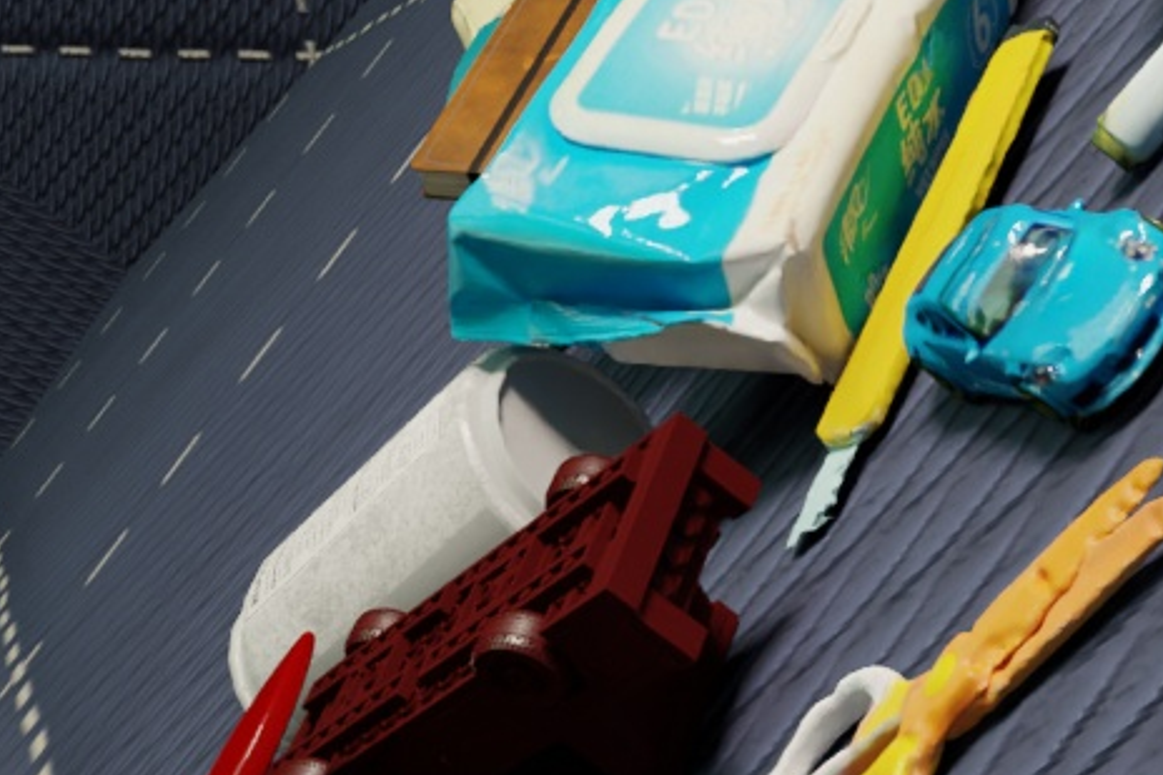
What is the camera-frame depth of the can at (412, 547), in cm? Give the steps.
Edges: (230, 680), (613, 380)
Real size across the line of sight ≈ 14.3 cm
Apparent size = √((613 - 230)² + (680 - 380)²) = 487 px
Focal length ≈ 2300 px
Depth = focal length × real size / apparent size = 2300 × 14.3 / 487 = 67.5 cm
